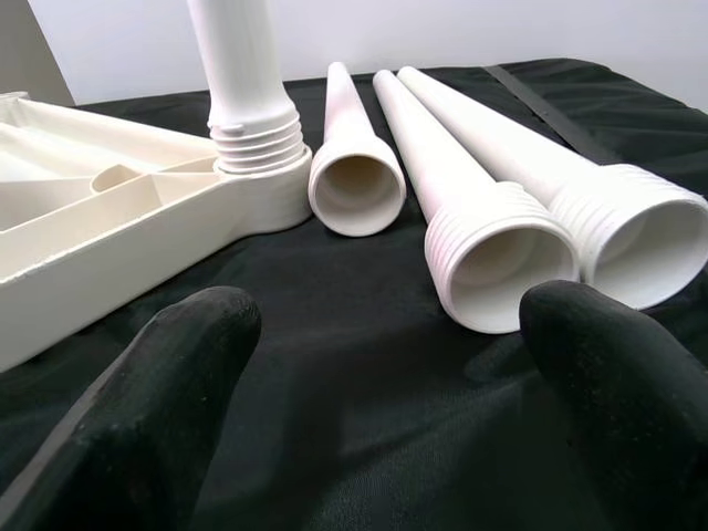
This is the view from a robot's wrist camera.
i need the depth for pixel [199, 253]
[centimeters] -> 23.2 cm from the camera.
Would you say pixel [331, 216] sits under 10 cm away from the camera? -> no
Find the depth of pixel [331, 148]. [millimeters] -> Maybe 242 mm.
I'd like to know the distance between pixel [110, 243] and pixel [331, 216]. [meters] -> Just about 0.108 m.
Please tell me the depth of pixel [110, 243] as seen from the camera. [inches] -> Its depth is about 7.6 in.
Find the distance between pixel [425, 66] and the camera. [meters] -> Estimated at 0.603 m.
